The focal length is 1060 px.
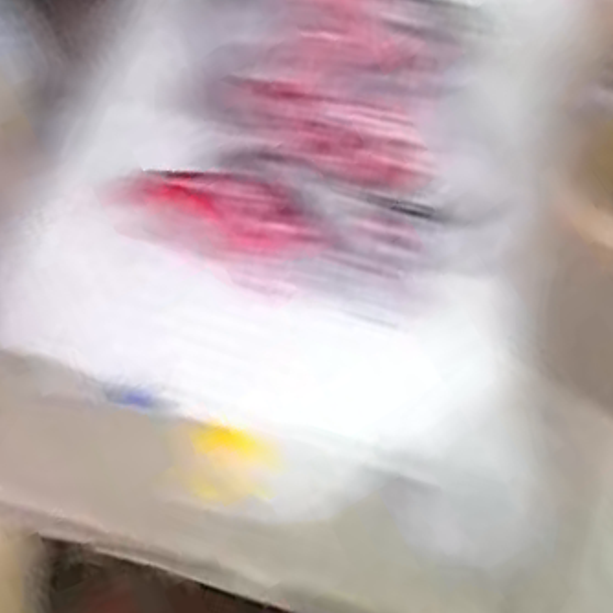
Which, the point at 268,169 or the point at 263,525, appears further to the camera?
the point at 268,169

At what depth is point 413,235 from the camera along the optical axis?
0.694 meters

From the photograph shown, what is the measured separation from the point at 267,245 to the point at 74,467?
18.2 centimetres

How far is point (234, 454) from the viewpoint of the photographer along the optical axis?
623 millimetres

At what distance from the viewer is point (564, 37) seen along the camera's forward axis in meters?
0.740

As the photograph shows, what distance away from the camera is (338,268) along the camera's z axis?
686 millimetres

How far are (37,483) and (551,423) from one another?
0.291m

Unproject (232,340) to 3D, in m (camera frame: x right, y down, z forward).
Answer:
(-0.046, 0.020, 0.667)

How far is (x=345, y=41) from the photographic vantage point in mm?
785

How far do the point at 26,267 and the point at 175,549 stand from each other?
0.219m

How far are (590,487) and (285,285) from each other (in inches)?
8.80

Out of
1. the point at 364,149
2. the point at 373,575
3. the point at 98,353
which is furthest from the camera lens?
the point at 364,149

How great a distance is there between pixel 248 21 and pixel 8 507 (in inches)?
15.52

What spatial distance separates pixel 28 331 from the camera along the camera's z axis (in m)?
0.671

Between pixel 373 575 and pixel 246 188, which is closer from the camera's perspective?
pixel 373 575

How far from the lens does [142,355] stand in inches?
26.01

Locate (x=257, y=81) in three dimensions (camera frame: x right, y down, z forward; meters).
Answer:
(-0.035, -0.164, 0.761)

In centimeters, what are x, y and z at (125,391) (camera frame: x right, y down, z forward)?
(-10.7, 4.9, 64.3)

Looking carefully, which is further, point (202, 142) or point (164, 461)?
point (202, 142)

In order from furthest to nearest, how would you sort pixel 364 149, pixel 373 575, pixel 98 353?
1. pixel 364 149
2. pixel 98 353
3. pixel 373 575

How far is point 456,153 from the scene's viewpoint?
0.718 meters

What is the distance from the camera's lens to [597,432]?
1.909 feet

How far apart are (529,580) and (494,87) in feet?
1.122
